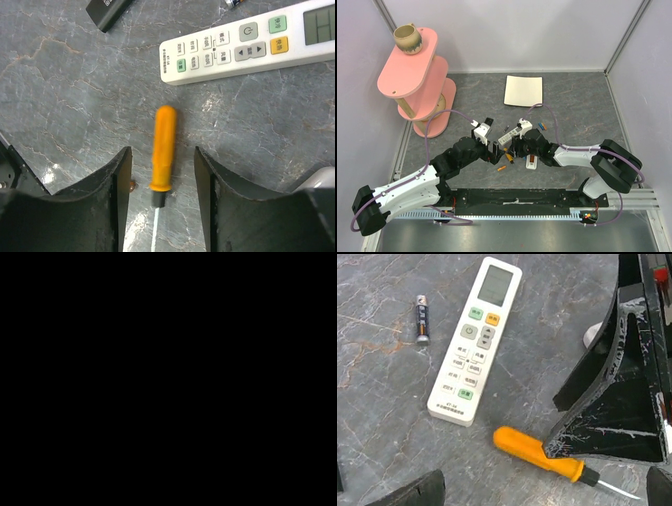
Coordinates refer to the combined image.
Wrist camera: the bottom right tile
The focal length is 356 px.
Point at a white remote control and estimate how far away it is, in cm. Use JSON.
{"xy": [475, 343], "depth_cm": 28.1}
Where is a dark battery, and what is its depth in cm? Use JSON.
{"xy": [421, 317], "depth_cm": 28.6}
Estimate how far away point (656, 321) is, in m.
0.152
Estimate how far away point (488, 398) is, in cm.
29.2
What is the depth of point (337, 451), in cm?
25.4
